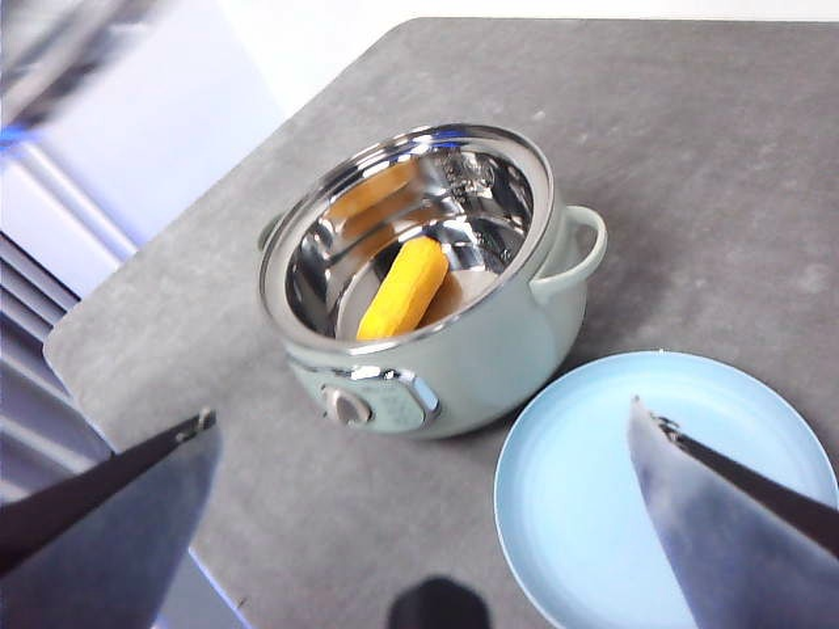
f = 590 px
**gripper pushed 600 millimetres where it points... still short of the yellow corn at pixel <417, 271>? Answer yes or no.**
no

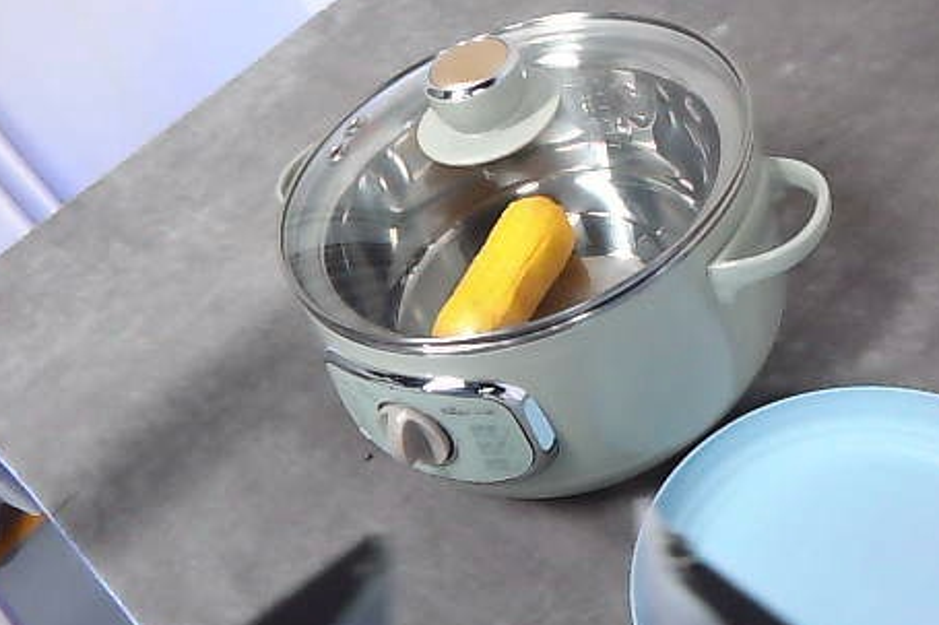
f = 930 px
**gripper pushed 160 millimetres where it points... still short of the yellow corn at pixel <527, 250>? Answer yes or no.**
yes

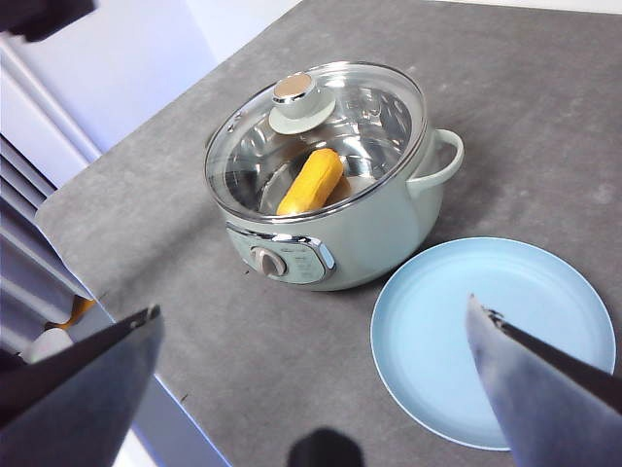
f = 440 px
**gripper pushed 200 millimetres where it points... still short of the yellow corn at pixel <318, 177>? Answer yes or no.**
yes

